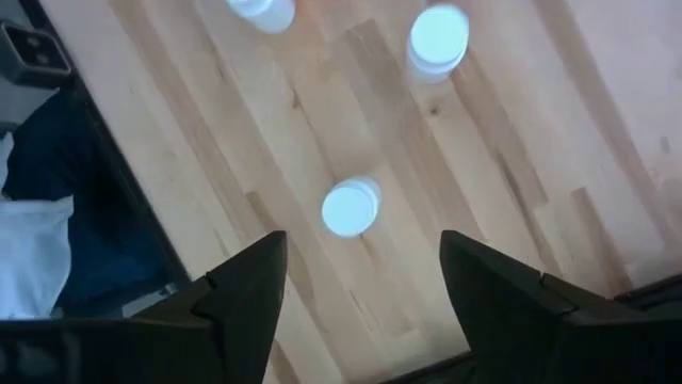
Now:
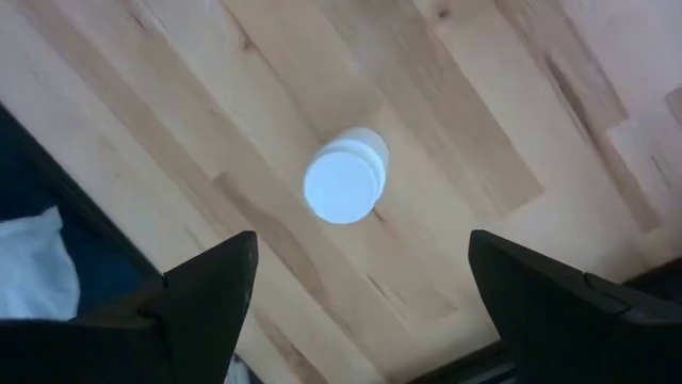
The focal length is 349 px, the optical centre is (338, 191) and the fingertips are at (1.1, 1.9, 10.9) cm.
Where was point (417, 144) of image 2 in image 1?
[402, 195]
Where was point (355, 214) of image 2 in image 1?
[353, 231]
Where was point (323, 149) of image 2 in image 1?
[338, 185]
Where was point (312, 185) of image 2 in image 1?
[329, 207]
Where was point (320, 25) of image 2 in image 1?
[350, 101]
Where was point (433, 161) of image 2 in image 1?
[412, 210]
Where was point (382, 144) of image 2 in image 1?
[378, 190]
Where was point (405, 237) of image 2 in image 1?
[383, 264]
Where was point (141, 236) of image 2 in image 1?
[175, 229]
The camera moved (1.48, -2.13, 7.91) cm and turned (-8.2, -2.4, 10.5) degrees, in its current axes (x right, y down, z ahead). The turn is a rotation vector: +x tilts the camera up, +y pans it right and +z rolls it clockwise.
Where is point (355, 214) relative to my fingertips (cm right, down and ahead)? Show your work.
Match in image 1: (353, 231)
Lens distortion: small
Corrected for the turn = (353, 231) rotated by (8.2, 2.4, -10.5) degrees = (370, 176)
Disparity in y = 176 - 214 = -38 px
Pixels from centre = 176 - 191 = -15 px
Depth = (focal length · move down - pixels from centre · move ahead) / disparity = (349 · (-2.13) - (-15) · 7.91) / (-38) = (-743.37 - (-118.65)) / (-38) = -624.72 / (-38) = 16.4 cm
Right of the camera = (x - centre x) · depth / focal length = (355 - 338) · 16.4 / 349 = 0.8 cm
Down from the camera = (y - centre y) · depth / focal length = (214 - 191) · 16.4 / 349 = 1.1 cm
From the fingertips = (right, down, depth) - fingertips = (0.8, 1.1, 16.4) - (1.1, 1.9, 10.9) = (-0.3, -0.8, 5.5) cm
Is that point where the fingertips would close? no
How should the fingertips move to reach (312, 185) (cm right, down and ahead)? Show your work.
Match in image 1: (329, 207)
Lens distortion: small
Corrected for the turn = (329, 207) rotated by (8.2, 2.4, -10.5) degrees = (342, 157)
Disparity in x = 342 - 312 = 30 px
Pixels from centre = 342 - 338 = 4 px
Depth = (focal length · move right - pixels from centre · move ahead) / disparity = (349 · 1.48 - 4 · 7.91) / 30 = (516.52 - 31.64) / 30 = 484.88 / 30 = 16.2 cm
Right of the camera = (x - centre x) · depth / focal length = (312 - 338) · 16.2 / 349 = -1.2 cm
Down from the camera = (y - centre y) · depth / focal length = (185 - 191) · 16.2 / 349 = -0.3 cm
From the fingertips = (right, down, depth) - fingertips = (-1.2, -0.3, 16.2) - (1.1, 1.9, 10.9) = (-2.3, -2.2, 5.3) cm
Is that point where the fingertips would close? no
